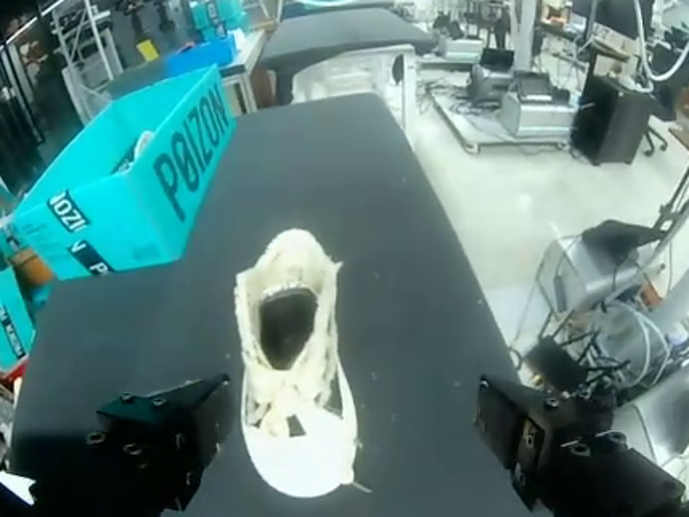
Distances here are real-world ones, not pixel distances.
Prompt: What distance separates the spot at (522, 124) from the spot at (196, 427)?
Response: 200.3 cm

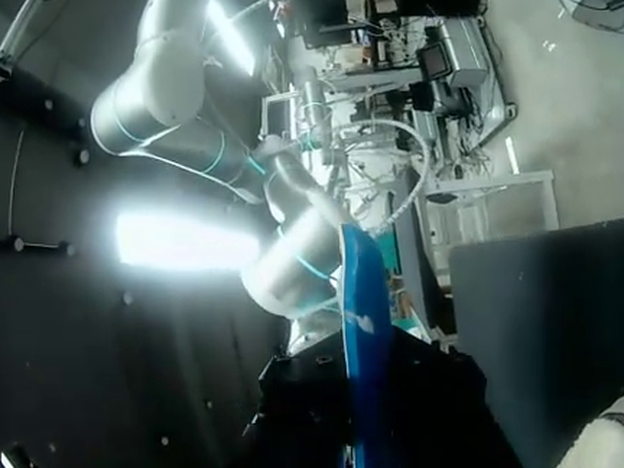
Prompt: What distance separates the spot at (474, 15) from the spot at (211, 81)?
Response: 297.1 cm

